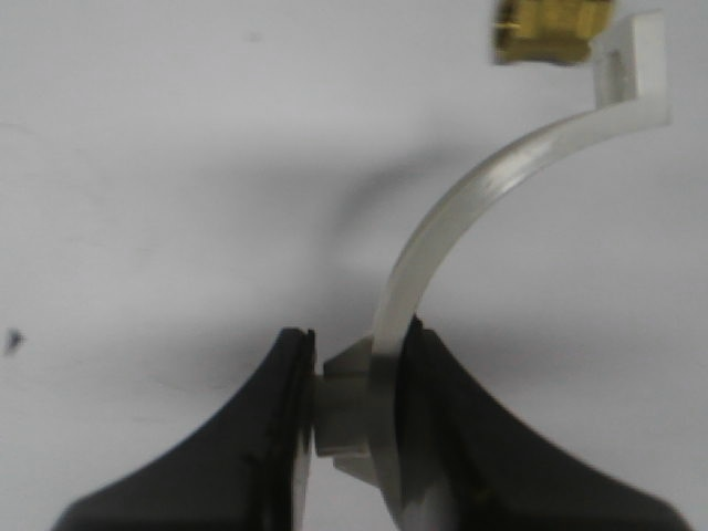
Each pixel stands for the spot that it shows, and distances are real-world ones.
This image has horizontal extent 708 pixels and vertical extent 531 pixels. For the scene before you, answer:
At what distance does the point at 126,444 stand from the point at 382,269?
11.5 cm

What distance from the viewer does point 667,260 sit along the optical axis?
0.728 ft

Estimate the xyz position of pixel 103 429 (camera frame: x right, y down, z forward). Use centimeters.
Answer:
(-9.3, 7.0, 20.2)

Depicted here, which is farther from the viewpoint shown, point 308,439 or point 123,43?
point 123,43

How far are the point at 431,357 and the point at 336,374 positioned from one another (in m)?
0.027

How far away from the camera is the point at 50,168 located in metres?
0.196

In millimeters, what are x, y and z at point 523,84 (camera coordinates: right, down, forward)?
(66, -61, 212)

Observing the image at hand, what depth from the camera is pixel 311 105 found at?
205 mm

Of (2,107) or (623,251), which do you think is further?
(623,251)

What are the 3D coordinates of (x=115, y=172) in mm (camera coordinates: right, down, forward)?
(-87, -25, 198)

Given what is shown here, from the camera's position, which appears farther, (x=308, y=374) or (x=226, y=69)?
(x=226, y=69)

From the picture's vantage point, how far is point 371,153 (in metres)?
0.208

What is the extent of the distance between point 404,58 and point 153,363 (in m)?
0.149

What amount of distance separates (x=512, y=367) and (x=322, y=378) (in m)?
0.120

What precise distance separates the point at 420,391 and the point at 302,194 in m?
0.122

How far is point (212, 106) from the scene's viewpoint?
0.201 metres

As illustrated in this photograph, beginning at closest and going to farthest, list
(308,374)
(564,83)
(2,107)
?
(308,374)
(2,107)
(564,83)

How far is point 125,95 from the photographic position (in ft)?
0.649

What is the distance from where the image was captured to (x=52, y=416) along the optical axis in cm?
20.0

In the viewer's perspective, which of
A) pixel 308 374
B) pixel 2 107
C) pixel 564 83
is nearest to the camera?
pixel 308 374

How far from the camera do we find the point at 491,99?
0.694ft

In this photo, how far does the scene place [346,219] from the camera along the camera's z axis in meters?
0.208
